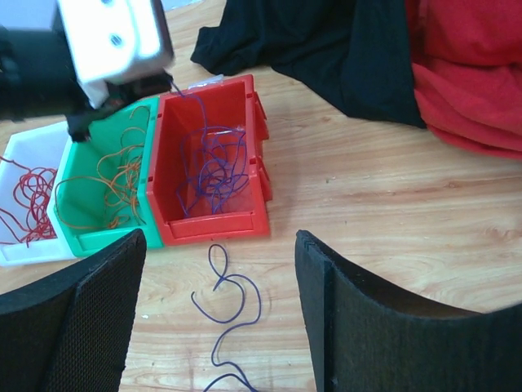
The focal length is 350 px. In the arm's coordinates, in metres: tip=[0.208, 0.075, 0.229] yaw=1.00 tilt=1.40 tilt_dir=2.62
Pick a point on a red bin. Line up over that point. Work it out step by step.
Red bin: pixel (188, 224)
Where the gripper would land: (303, 327)
Offset right in the picture ≈ -0.104 m
Offset up in the picture ≈ 0.103 m
Picture right, in the arm's axes = (cos(yaw), sin(yaw)) = (cos(1.00), sin(1.00)) = (0.540, 0.841)
Picture up, in the arm's axes = (-sin(yaw), cos(yaw)) = (-0.841, 0.540)
Move = offset right × picture right + offset up × picture up = -0.104 × (0.540, 0.841) + 0.103 × (-0.841, 0.540) = (-0.143, -0.032) m
Goal = tip + move = (0.208, 0.075) + (-0.143, -0.032) = (0.065, 0.043) m
Distance to move = √((-0.143)² + (-0.032)²) = 0.147 m
Lined up already (within 0.02 m)? 0.147 ≥ 0.02, so no
